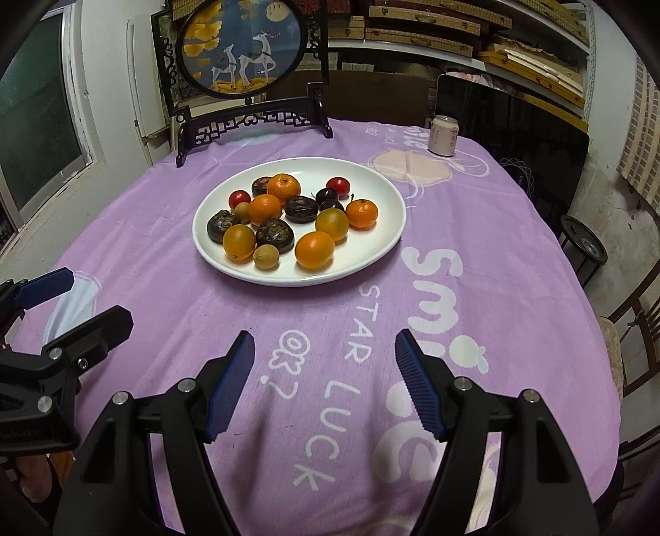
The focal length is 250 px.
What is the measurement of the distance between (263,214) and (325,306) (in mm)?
127

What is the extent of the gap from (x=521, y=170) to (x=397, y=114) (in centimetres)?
71.3

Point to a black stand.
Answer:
(243, 45)

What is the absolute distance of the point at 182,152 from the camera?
19.70 inches

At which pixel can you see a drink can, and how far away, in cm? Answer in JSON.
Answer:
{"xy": [444, 135], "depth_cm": 46.1}

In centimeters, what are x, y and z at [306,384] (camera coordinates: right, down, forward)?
(-1.6, 8.9, 18.2)

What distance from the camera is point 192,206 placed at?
14.01 inches

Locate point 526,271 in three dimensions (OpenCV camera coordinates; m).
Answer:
(0.254, 0.003, 0.248)

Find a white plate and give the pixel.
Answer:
(371,248)

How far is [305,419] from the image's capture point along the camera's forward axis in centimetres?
16.2

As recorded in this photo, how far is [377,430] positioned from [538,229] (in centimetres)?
38.3

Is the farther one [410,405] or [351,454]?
[410,405]

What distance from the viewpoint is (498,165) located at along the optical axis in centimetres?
46.9

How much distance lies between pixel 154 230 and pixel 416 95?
121.7cm

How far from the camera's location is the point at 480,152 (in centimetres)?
52.3

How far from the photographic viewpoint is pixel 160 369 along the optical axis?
0.18 metres

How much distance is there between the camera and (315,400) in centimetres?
17.2

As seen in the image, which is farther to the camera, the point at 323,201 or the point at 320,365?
the point at 323,201

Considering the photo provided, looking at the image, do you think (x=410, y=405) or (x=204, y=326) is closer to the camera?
(x=410, y=405)

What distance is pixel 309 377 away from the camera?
18.6 centimetres
